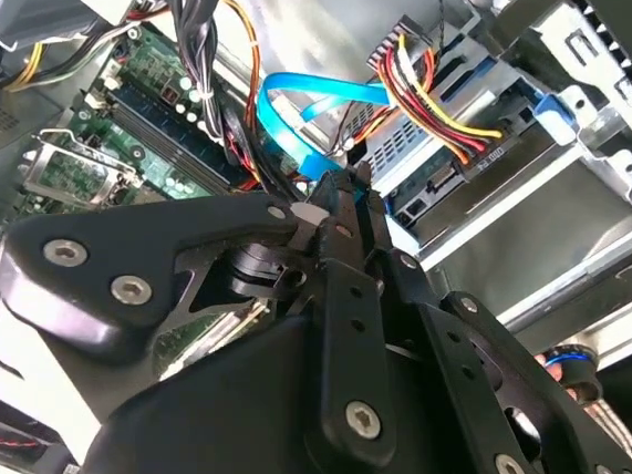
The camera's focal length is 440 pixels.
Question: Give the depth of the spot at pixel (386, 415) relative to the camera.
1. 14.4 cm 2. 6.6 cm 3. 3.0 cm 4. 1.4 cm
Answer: 2.

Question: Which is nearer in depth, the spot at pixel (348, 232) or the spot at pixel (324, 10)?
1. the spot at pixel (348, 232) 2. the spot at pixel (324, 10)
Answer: 1.

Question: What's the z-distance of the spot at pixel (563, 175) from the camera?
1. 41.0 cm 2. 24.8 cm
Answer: 2.

